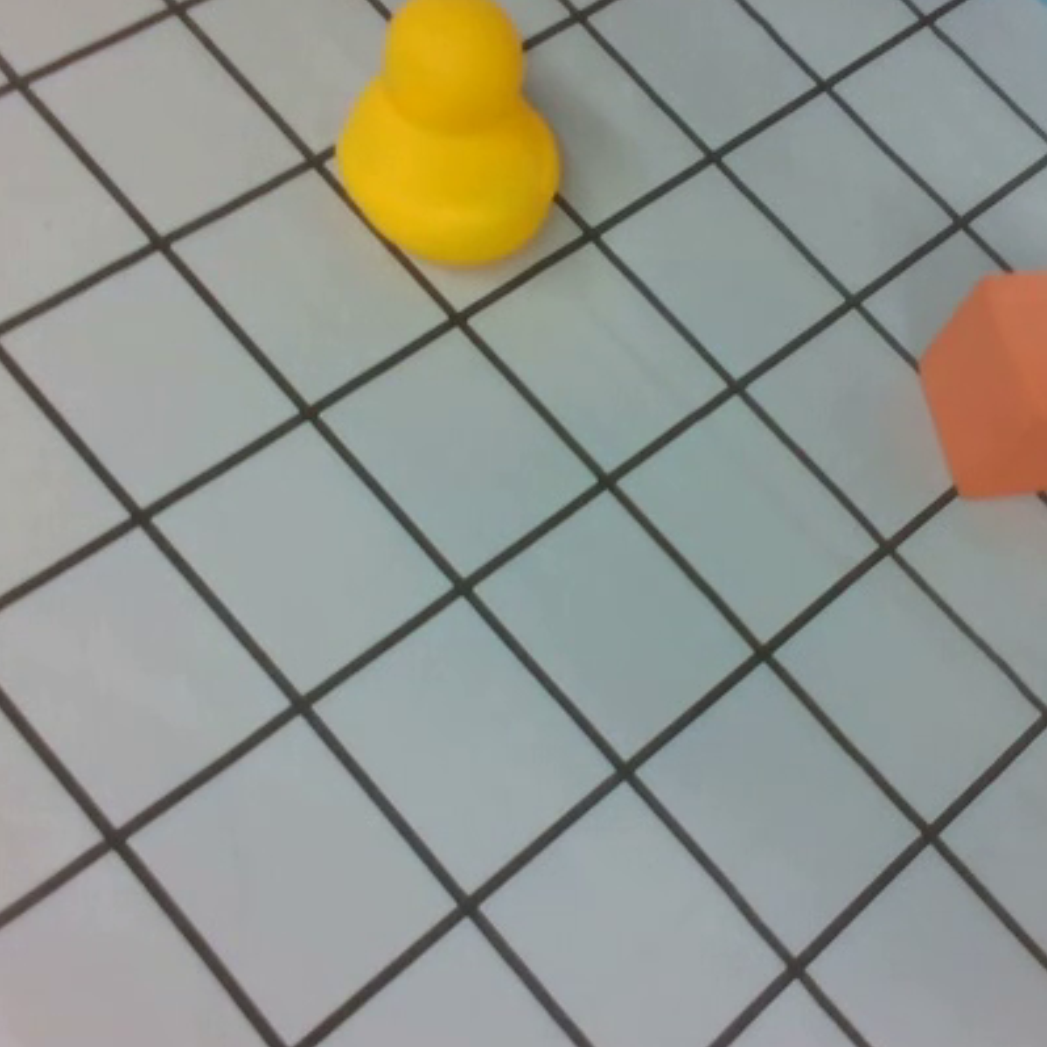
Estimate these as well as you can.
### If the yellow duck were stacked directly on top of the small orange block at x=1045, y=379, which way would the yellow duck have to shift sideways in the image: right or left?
right

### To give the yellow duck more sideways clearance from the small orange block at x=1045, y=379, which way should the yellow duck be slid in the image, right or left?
left

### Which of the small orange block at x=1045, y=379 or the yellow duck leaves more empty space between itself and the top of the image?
the small orange block

